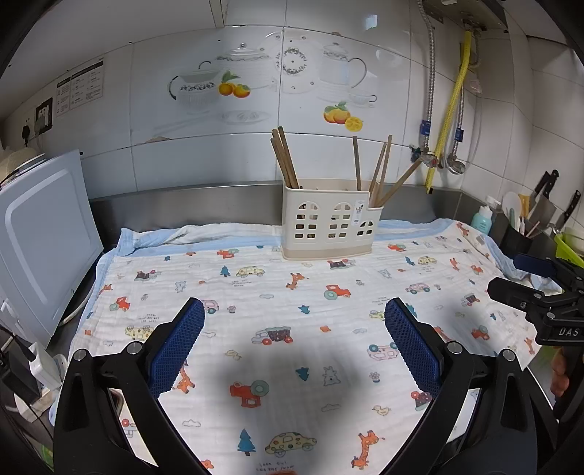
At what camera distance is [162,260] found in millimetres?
393

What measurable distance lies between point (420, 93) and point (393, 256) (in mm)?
444

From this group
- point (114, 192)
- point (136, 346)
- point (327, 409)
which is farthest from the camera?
point (114, 192)

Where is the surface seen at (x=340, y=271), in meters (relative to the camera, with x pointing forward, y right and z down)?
(0.407, 0.086, 0.065)

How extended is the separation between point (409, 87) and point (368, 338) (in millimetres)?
582

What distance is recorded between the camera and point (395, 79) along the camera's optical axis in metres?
0.42

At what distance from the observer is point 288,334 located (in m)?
0.28

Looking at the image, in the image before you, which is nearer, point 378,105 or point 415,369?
point 415,369

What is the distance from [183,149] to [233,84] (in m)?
0.17

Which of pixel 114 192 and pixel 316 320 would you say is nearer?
pixel 316 320

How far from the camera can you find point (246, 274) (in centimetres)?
38.5

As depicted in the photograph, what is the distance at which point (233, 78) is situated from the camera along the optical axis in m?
0.36

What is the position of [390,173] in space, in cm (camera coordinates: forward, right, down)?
(55.1, 25.9, -16.9)

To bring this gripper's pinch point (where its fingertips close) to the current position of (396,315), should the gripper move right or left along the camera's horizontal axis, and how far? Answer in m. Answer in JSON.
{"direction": "right", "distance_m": 0.047}

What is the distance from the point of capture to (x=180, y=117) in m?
0.37

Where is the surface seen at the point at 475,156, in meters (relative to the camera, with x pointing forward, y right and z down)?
(0.544, 0.614, -0.272)

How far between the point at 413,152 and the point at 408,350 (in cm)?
59.6

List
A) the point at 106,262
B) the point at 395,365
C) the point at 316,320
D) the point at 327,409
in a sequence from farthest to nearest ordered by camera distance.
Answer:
the point at 106,262, the point at 316,320, the point at 395,365, the point at 327,409

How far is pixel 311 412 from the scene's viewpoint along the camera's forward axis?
0.19 meters

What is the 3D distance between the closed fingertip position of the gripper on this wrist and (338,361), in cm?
18.0

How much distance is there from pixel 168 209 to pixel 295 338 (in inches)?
14.72

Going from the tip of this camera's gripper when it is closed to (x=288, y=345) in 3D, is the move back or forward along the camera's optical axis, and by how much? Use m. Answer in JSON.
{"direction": "forward", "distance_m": 0.139}

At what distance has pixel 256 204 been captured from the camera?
48.0 cm

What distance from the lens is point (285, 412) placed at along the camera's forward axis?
0.19 metres

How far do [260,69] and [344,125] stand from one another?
225 millimetres

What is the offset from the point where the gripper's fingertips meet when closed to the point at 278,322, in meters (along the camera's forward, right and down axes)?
(0.171, -0.022, 0.086)

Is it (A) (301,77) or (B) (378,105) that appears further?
(B) (378,105)
